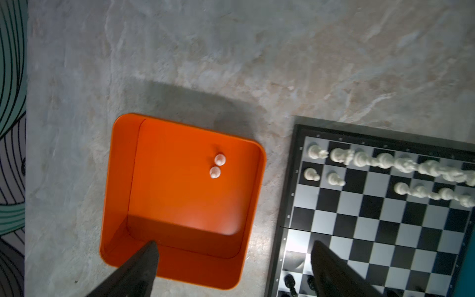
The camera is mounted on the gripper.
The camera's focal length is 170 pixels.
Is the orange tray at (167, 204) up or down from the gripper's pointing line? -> In the gripper's frame, pointing straight at the orange tray at (167, 204) requires the gripper to move down.
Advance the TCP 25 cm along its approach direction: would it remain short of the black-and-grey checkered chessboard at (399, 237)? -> no
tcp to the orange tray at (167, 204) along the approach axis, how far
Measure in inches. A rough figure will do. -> Estimated 5 in.
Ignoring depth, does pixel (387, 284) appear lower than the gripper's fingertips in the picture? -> Yes.
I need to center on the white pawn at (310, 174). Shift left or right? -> Right, that's it.
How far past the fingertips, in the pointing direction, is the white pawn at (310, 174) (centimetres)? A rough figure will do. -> Around 13 cm to go.
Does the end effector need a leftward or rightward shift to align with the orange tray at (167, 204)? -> Looks like left.
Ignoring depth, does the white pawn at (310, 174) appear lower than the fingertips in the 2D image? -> No.
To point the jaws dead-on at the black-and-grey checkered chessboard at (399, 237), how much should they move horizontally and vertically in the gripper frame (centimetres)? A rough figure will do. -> In gripper coordinates, pointing the fingers straight at the black-and-grey checkered chessboard at (399, 237) calls for a shift of 25 cm right and 13 cm down.
